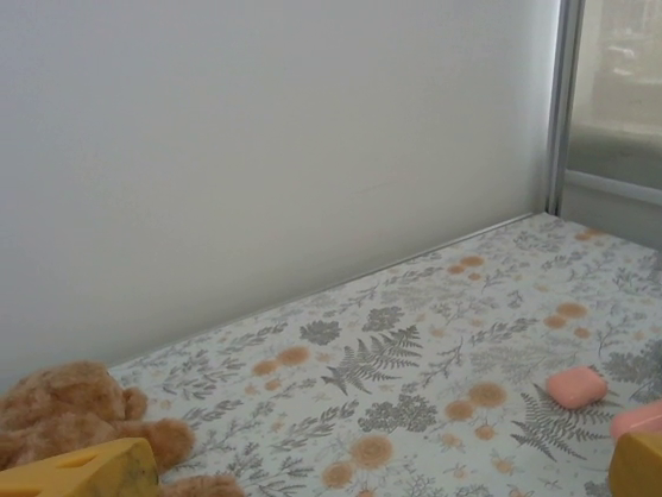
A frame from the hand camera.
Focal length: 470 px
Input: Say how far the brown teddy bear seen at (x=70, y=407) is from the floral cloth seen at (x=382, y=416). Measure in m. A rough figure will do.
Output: 0.31
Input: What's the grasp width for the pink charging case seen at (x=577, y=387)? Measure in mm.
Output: 41
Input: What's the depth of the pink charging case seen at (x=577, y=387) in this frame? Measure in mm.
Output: 492
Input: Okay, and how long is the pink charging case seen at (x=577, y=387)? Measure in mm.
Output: 58
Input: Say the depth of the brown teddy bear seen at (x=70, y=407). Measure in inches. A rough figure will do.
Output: 18
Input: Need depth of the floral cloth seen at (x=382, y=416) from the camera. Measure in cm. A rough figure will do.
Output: 51
